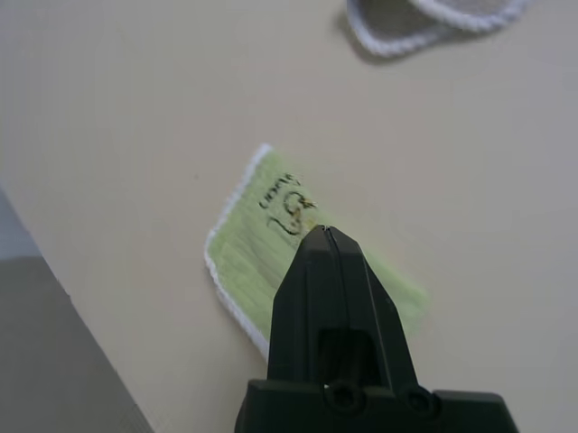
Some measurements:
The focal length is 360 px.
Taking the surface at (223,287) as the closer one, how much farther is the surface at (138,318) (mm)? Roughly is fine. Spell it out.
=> Sixty-nine millimetres
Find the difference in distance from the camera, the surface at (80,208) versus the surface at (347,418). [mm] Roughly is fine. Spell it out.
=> Four hundred seventeen millimetres
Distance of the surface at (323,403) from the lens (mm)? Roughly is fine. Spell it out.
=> Sixty-one millimetres
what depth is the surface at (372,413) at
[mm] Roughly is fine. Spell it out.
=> Sixty-one millimetres
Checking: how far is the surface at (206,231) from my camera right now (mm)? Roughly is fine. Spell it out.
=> Three hundred fifty-one millimetres
